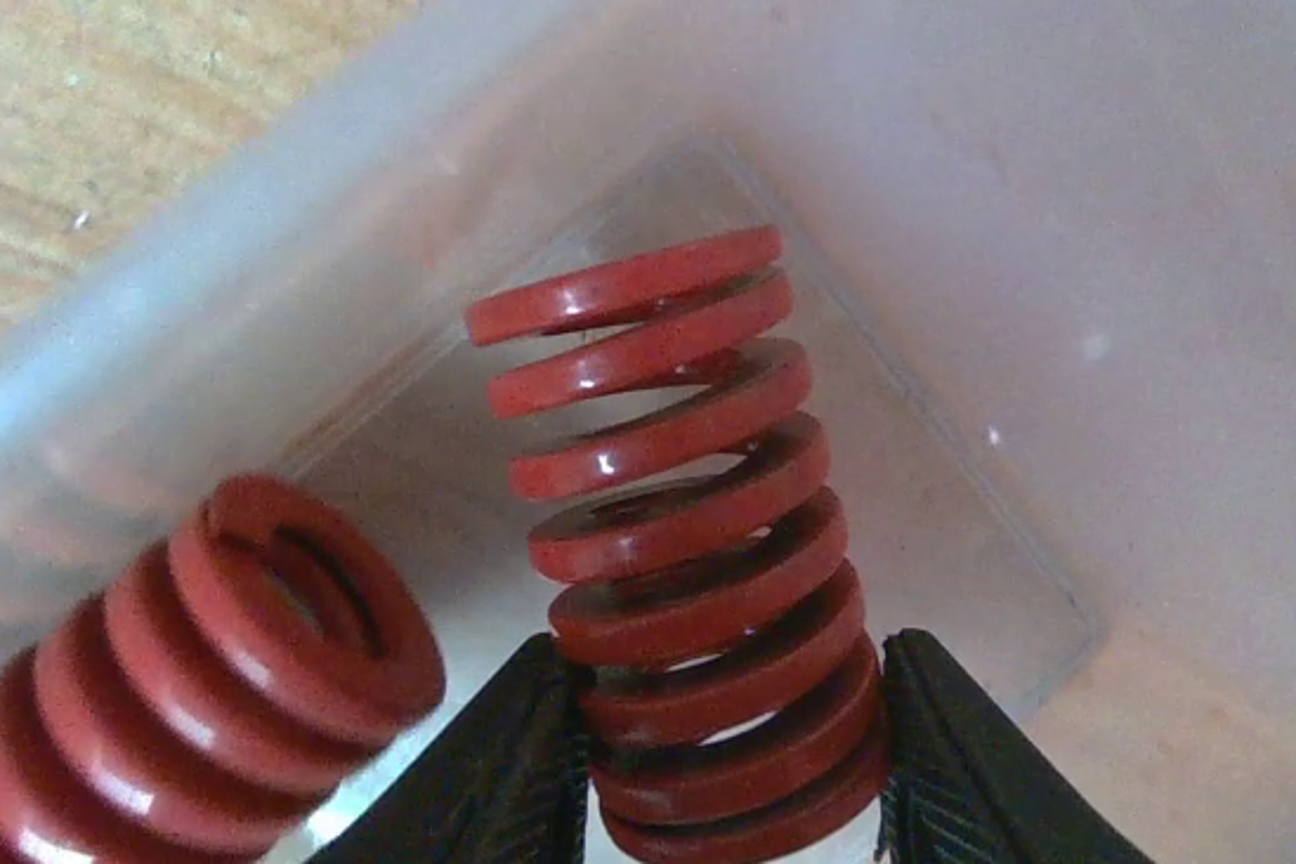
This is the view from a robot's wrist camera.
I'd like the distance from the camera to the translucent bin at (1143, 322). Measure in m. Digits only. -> 0.122
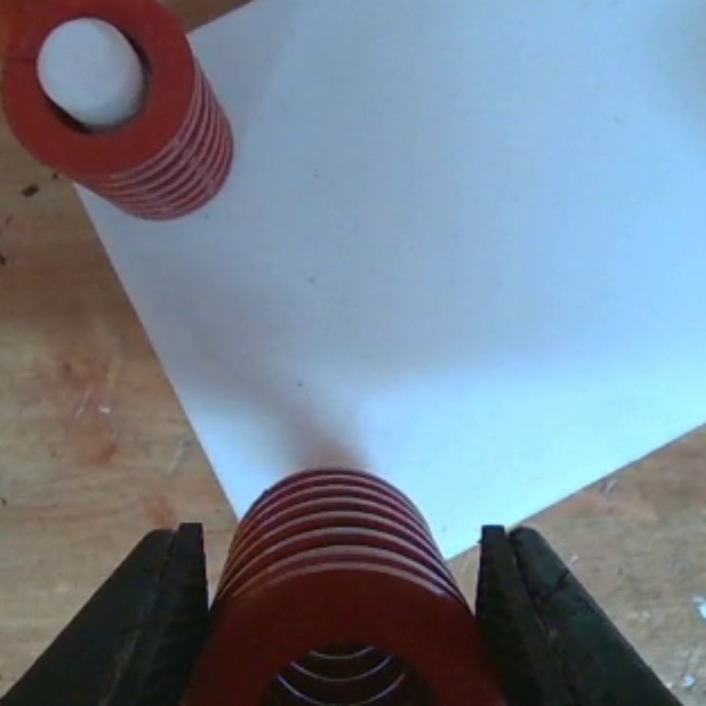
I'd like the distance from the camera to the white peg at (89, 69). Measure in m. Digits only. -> 0.124
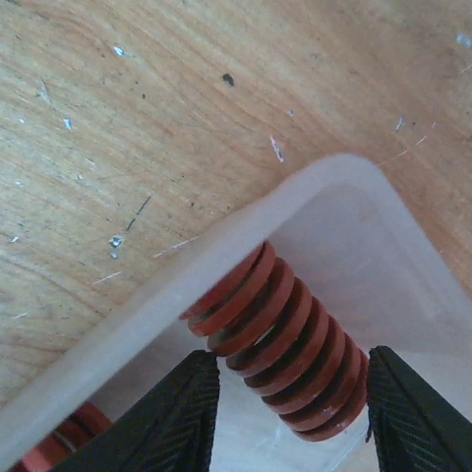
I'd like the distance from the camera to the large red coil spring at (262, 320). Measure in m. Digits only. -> 0.093
